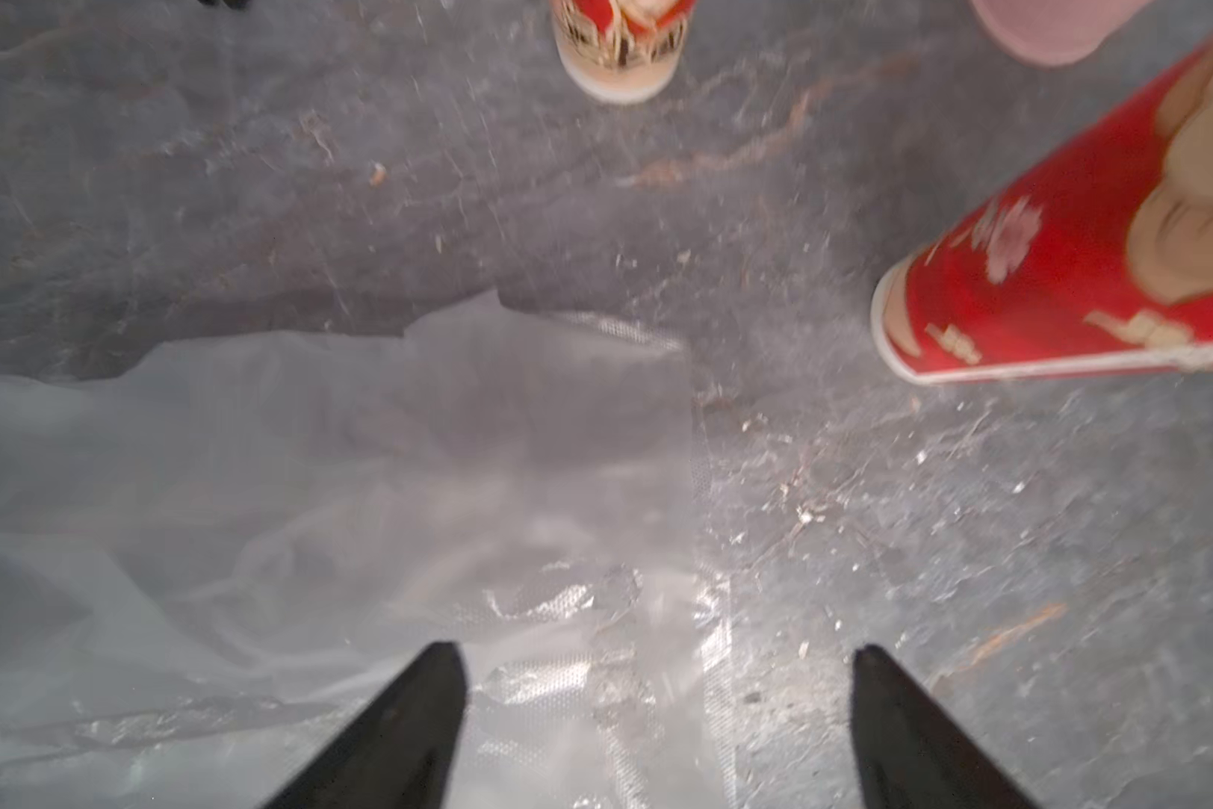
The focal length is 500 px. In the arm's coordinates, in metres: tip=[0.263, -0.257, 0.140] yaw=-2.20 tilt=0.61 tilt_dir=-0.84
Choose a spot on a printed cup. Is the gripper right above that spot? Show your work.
Printed cup: pixel (621, 0)
Where the gripper would land: (605, 553)
Gap right in the image ≈ 0.000 m
Gap up in the image ≈ 0.184 m
Image right, in the arm's axes = (cos(yaw), sin(yaw)) = (cos(-2.20), sin(-2.20)) = (-0.589, -0.808)
Image up, in the arm's axes = (-sin(yaw), cos(yaw)) = (0.808, -0.589)
Move = gap right * image right + gap up * image up = 0.000 * (-0.589, -0.808) + 0.184 * (0.808, -0.589) = (0.149, -0.108) m
Target = tip + move = (0.263, -0.257) + (0.149, -0.108) = (0.412, -0.365) m
Length of the move = sqrt(0.149^2 + (-0.108)^2) = 0.184 m
Lined up (within 0.02 m)? 0.184 >= 0.02, so no
